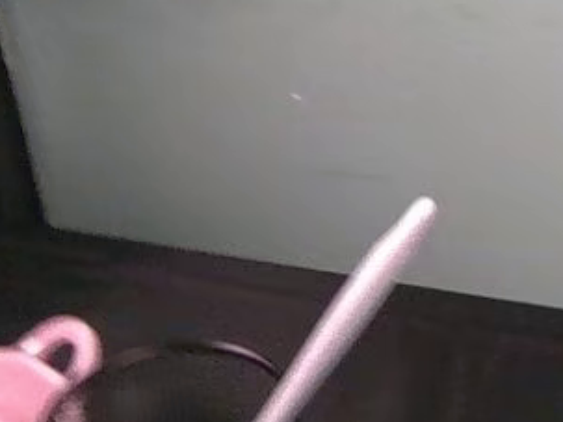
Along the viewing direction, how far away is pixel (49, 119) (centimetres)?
99.9 cm
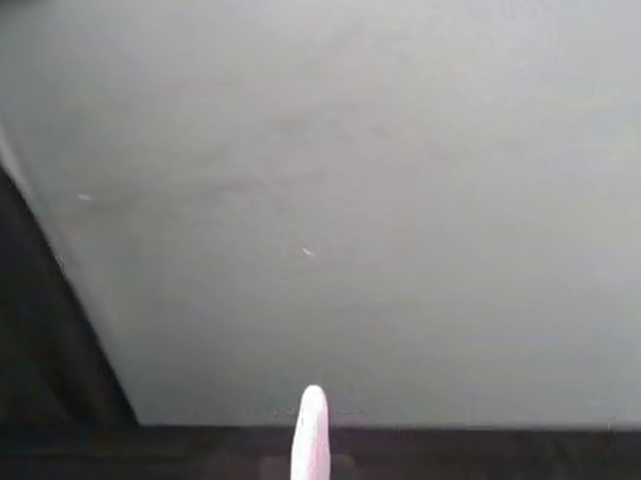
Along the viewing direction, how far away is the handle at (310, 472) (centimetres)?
14.5 cm
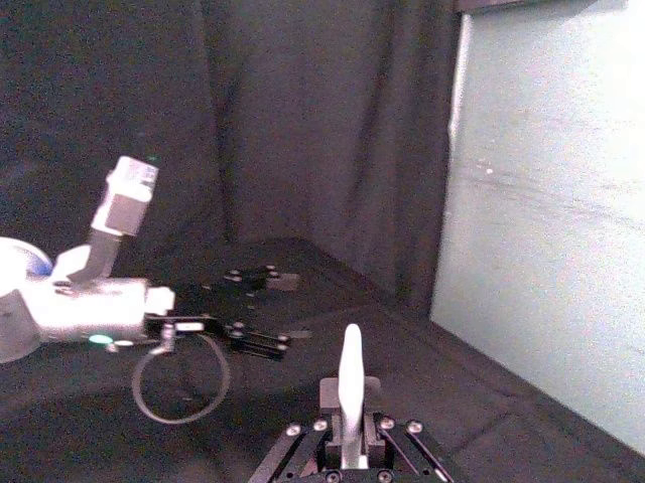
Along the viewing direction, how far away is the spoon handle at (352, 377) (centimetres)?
14.4 cm
